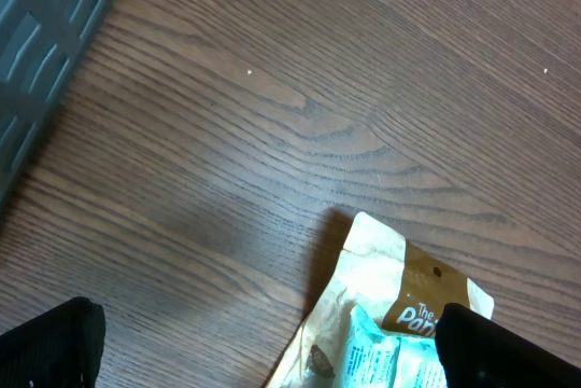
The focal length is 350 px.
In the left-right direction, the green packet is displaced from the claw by 0.070 m right.
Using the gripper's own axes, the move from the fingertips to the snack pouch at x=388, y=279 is 0.077 m right, 0.071 m down and 0.102 m forward.
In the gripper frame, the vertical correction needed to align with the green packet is 0.099 m down.
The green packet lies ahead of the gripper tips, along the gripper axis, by 0.065 m.
